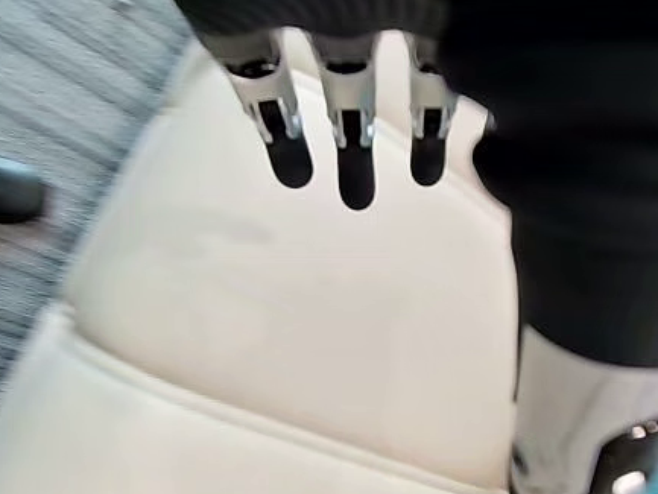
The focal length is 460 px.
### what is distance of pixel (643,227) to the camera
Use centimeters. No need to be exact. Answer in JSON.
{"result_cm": 5}

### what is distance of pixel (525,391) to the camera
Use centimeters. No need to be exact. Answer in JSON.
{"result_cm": 8}

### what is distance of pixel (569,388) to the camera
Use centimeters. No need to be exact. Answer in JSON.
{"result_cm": 7}

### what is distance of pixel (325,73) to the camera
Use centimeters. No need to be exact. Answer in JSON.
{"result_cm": 13}

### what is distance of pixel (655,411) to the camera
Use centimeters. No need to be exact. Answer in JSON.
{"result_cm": 6}

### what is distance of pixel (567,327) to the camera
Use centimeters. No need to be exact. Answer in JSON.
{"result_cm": 6}

